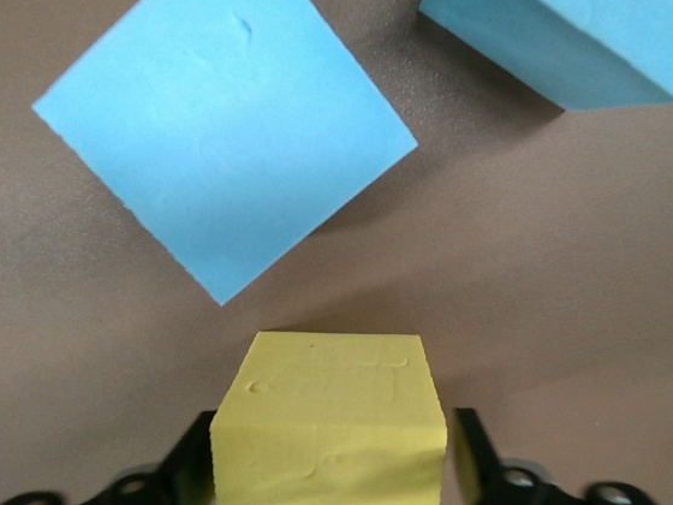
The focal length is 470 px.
[request] is the yellow block at (331, 432) left or right of the light blue block at (220, 108) in this picture?
[reply] right
[request] Given the yellow block at (331, 432), is the light blue block at (220, 108) down or up from it in the picture?
[reply] up
